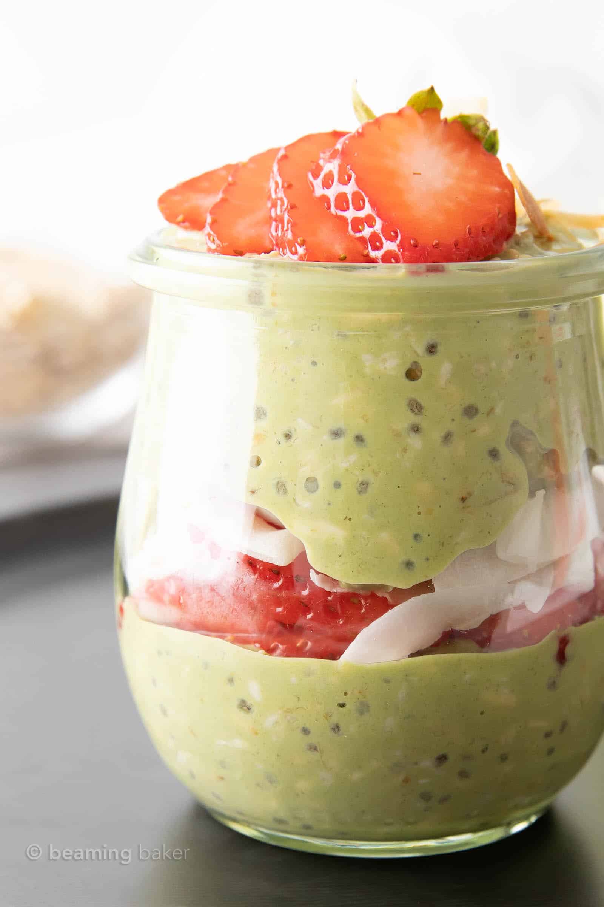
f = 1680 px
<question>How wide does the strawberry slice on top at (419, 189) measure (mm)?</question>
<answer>27</answer>
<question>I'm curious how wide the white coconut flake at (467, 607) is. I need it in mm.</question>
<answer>9</answer>
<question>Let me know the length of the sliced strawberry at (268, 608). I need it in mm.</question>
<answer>41</answer>
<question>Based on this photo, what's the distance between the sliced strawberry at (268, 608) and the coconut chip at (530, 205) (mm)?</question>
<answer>69</answer>
